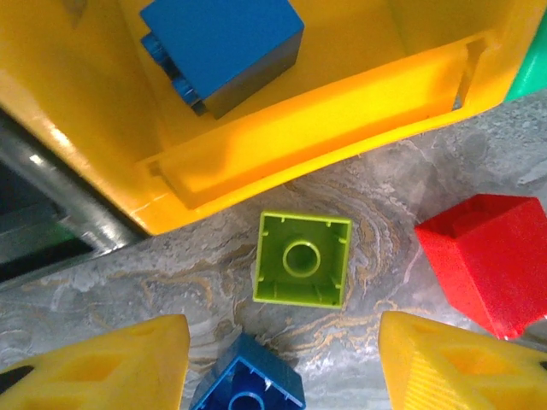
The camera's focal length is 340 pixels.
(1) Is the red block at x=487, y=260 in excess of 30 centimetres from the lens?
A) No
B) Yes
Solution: A) No
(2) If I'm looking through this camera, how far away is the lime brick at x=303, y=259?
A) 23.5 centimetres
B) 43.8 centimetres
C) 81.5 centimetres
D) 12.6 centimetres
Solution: D) 12.6 centimetres
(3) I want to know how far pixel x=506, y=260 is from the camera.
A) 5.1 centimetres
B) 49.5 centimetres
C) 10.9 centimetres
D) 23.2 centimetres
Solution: C) 10.9 centimetres
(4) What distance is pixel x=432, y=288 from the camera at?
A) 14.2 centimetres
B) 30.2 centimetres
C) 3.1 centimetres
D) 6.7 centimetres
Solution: A) 14.2 centimetres
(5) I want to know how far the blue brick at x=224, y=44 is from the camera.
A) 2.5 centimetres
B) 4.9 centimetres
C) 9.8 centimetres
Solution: C) 9.8 centimetres
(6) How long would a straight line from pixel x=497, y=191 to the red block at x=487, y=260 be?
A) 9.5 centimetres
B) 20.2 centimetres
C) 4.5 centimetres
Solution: C) 4.5 centimetres
